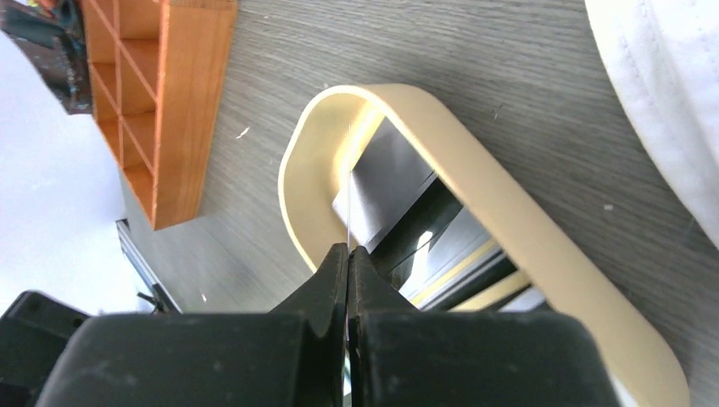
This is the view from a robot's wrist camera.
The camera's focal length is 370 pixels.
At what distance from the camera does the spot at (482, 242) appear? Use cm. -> ~14.8 centimetres
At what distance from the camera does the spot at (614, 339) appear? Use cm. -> ~11.3 centimetres
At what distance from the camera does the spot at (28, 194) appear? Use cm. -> ~62.6 centimetres
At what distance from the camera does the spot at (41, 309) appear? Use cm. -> ~27.8 centimetres
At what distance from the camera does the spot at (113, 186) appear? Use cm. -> ~71.9 centimetres
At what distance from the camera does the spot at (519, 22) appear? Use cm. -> ~13.3 centimetres
